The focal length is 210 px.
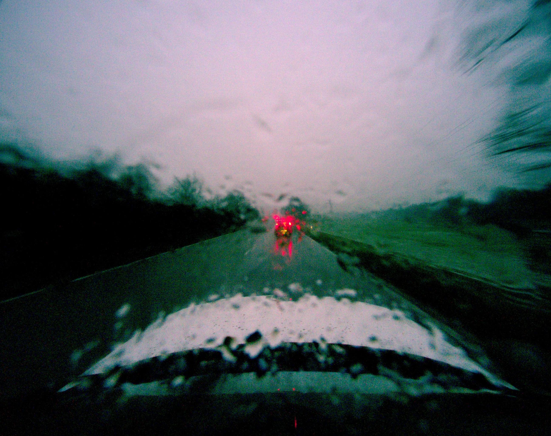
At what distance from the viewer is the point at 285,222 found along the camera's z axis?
17718 mm

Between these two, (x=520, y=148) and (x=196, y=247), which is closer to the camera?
(x=520, y=148)

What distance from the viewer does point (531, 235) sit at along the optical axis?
16.7 ft

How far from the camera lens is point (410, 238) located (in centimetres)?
3954

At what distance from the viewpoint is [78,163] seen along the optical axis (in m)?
12.3

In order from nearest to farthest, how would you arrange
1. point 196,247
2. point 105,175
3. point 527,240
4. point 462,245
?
1. point 527,240
2. point 196,247
3. point 105,175
4. point 462,245

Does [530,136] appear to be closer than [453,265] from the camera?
Yes

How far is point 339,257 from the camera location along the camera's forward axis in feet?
26.5

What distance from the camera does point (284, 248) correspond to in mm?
17456

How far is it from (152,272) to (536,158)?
1098 centimetres

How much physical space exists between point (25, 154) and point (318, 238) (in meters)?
16.1

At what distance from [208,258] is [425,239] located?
41068 millimetres

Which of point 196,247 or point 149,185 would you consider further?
point 149,185

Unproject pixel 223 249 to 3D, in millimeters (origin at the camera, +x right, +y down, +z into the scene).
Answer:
(-2806, 1639, 10382)

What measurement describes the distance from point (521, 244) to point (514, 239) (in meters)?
0.19

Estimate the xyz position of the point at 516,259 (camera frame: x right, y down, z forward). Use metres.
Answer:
(5.96, 1.06, 5.17)

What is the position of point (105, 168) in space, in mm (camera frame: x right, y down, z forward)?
(-13122, -3616, 15581)

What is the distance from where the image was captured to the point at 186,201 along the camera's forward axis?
28106 mm

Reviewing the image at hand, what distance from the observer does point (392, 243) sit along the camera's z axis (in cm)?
3240

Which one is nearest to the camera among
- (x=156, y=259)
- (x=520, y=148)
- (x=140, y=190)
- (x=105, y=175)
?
(x=520, y=148)

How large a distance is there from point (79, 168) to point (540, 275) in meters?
20.0

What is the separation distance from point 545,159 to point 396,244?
27.6 m

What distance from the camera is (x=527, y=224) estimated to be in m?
5.32
